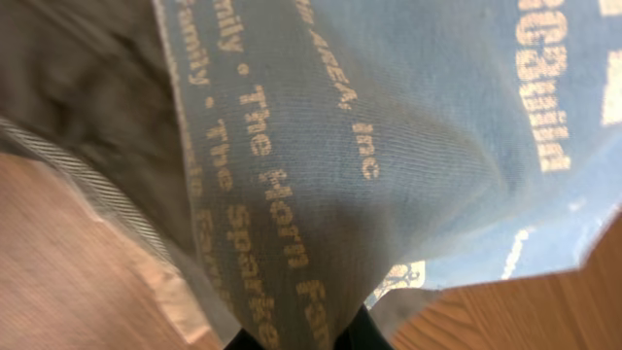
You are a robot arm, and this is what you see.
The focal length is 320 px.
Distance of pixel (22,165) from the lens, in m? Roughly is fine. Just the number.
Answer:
0.18
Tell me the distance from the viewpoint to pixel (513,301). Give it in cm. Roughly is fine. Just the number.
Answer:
29
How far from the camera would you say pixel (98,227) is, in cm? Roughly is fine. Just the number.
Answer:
20
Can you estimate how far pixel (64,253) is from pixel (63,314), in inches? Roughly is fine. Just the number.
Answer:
2
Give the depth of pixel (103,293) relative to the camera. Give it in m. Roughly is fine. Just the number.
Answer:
0.22
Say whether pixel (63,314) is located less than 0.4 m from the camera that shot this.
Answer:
yes
